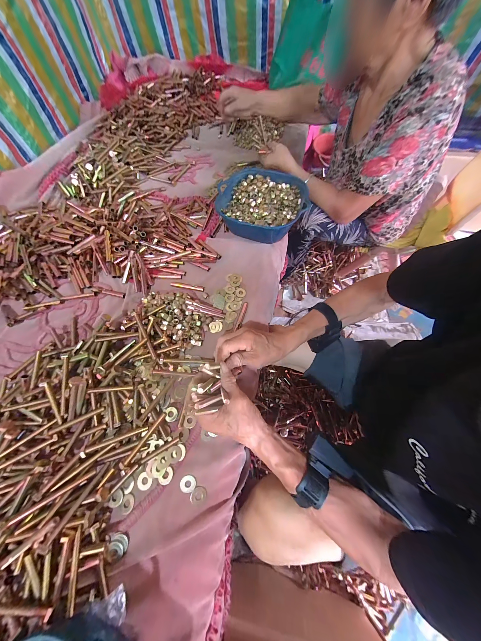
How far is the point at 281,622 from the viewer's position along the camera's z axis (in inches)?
18.55

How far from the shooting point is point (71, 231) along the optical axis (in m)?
0.51

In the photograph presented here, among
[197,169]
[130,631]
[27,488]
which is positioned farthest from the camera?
[197,169]

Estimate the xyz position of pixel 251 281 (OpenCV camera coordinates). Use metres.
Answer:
(0.027, -0.096, 0.501)

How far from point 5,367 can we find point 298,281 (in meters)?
1.03

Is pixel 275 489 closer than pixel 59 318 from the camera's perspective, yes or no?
Yes

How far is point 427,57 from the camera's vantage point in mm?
427

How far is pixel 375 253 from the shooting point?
873 mm

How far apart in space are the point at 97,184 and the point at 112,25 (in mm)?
870

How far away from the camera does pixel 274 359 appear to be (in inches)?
14.63

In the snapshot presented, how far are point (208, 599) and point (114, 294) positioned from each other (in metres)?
0.56

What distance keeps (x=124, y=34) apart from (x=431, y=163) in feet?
4.44

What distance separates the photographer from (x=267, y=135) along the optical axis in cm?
78.5

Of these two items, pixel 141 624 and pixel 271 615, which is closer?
pixel 141 624

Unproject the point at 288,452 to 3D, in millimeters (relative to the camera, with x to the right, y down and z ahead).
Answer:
(72, 198, 306)

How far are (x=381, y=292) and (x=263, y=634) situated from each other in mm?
759

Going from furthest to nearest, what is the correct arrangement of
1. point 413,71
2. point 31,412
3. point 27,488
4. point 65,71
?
point 65,71, point 413,71, point 31,412, point 27,488

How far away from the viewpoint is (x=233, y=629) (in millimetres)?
432

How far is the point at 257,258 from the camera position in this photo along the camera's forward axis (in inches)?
21.05

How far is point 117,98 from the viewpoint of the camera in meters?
0.91

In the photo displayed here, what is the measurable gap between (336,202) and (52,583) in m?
0.93

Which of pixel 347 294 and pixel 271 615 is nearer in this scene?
pixel 347 294

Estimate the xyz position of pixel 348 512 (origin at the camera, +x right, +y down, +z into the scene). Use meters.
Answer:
(0.145, 0.257, 0.272)
